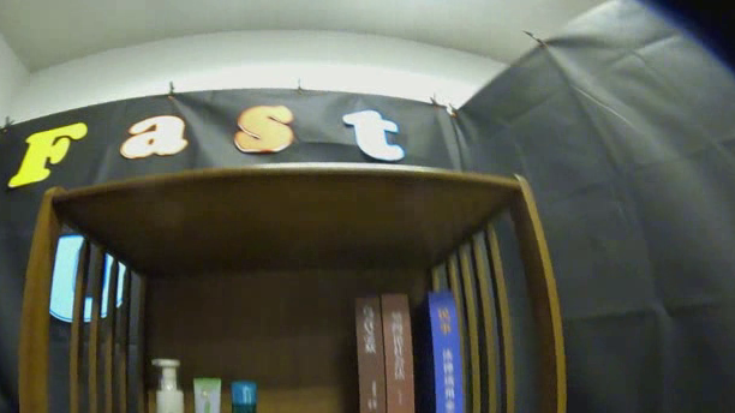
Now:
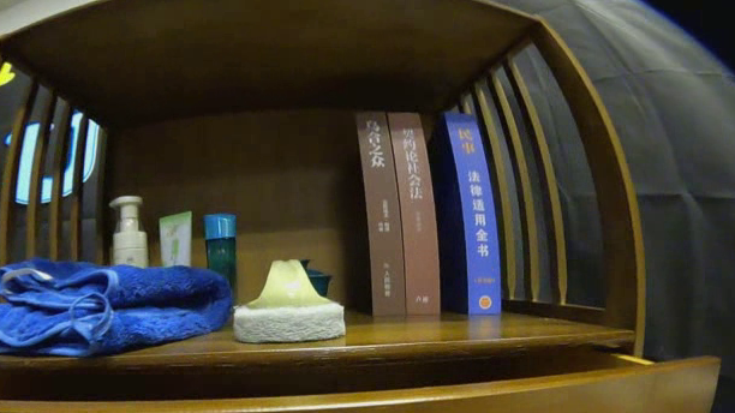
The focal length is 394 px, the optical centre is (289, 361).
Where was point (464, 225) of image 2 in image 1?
[436, 396]
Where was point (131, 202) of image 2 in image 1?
[171, 365]
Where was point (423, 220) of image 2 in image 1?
[403, 395]
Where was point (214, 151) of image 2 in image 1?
[237, 312]
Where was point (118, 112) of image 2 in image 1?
[154, 265]
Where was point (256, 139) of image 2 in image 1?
[273, 302]
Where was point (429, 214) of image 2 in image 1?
[408, 389]
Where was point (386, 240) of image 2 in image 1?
out of view
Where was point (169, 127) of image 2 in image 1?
[199, 285]
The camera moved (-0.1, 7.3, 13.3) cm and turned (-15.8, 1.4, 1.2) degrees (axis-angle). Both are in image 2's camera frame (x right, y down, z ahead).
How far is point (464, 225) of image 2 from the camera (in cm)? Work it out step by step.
Same point in image 1: (436, 396)
Lens distortion: too large to triangulate
Depth ≈ 35.5 cm
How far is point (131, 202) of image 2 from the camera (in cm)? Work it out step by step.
Same point in image 1: (171, 365)
Lens distortion: too large to triangulate
Depth ≈ 40.9 cm
